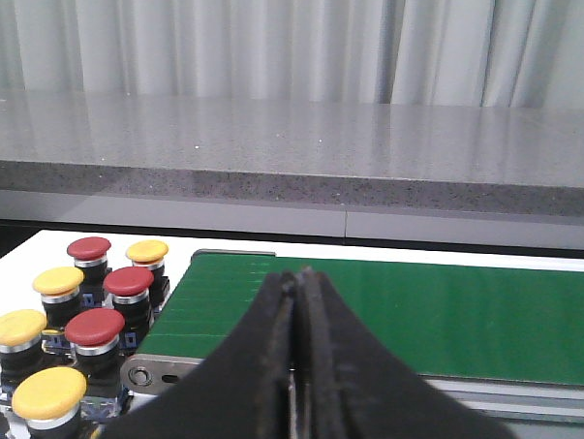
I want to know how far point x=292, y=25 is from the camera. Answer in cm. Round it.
108cm
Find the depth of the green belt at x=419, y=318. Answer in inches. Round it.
14in
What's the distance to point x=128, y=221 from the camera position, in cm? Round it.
66cm
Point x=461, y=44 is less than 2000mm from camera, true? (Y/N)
Y
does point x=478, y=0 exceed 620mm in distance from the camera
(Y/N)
Y
